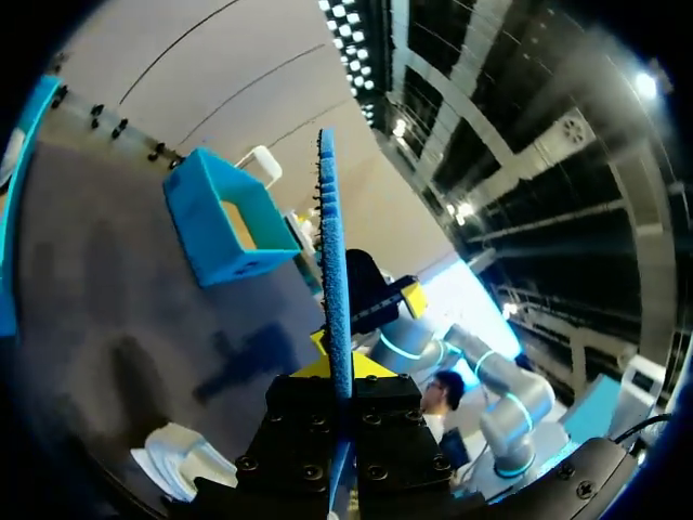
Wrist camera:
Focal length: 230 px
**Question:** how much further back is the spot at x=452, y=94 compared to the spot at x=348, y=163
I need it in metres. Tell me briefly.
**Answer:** Just about 0.71 meters.

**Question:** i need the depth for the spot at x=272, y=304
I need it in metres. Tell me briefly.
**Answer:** 0.67 meters or so.

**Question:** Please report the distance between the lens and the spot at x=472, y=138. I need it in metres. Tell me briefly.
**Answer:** Approximately 3.74 meters.

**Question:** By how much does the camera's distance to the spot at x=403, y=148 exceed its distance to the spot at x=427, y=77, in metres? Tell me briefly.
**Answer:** Depth difference is 2.55 meters.

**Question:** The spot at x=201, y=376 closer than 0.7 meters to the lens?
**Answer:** Yes.

